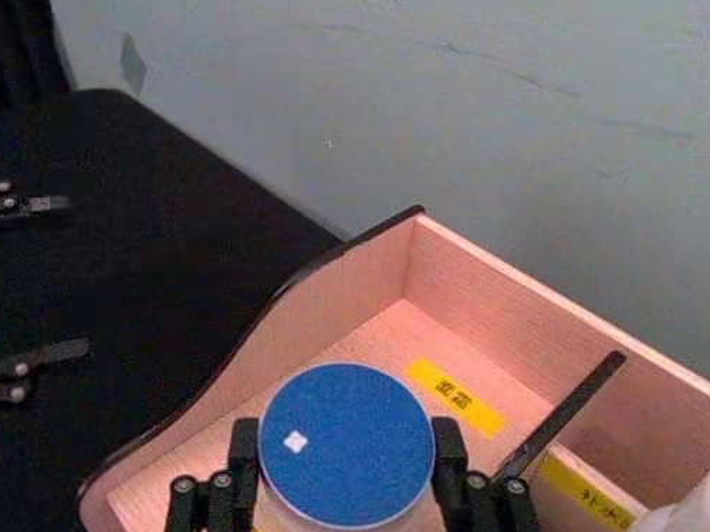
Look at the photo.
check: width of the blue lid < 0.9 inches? no
